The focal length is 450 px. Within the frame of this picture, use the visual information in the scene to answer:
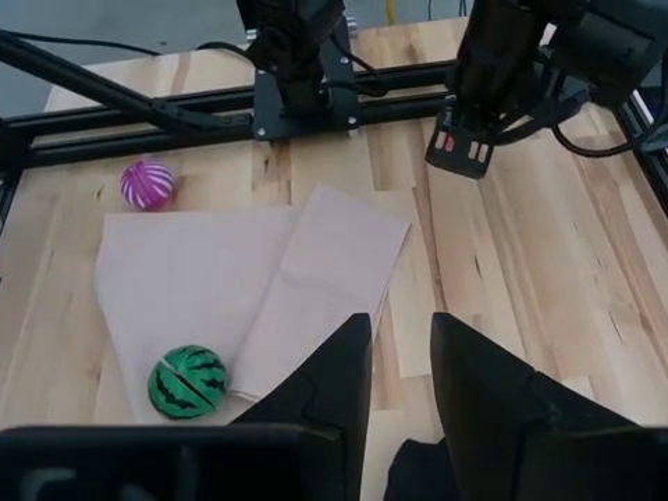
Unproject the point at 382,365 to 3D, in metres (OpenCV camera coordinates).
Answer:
(0.043, 0.103, 0.402)

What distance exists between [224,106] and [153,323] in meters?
0.287

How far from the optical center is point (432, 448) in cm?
34.3

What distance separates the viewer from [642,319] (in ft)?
1.274

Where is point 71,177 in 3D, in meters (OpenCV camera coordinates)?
(-0.315, -0.088, 0.564)

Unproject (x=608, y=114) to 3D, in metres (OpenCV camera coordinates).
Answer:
(0.327, -0.162, 0.512)

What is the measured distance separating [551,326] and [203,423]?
321 mm

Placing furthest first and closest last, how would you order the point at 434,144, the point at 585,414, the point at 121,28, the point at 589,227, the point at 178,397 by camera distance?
the point at 121,28
the point at 589,227
the point at 434,144
the point at 178,397
the point at 585,414

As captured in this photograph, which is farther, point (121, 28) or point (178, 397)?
point (121, 28)

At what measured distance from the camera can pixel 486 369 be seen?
7.5 centimetres

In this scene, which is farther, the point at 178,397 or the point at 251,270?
the point at 251,270

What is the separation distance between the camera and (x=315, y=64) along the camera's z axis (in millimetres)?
491

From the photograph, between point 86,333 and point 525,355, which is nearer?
point 525,355

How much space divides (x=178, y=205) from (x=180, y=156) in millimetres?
75

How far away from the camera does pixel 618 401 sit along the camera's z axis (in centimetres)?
35.8

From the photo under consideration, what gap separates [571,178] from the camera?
0.473 metres

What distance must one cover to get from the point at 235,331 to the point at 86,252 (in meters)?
0.204

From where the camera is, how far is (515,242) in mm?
444

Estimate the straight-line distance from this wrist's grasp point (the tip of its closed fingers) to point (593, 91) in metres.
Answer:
0.288

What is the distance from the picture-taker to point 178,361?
1.213 ft

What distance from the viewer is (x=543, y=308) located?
0.407 meters

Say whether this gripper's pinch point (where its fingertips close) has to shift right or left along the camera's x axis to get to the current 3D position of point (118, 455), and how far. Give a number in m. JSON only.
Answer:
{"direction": "left", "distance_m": 0.035}

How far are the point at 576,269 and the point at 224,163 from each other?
40.3 centimetres

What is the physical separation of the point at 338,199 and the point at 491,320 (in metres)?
0.198

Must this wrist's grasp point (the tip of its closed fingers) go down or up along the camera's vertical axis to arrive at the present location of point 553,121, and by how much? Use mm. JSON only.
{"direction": "up", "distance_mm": 122}

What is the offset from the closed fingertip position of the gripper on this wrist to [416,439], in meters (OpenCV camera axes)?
(0.050, 0.137, 0.260)

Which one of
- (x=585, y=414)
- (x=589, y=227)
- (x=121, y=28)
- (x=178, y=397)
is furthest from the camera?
(x=121, y=28)
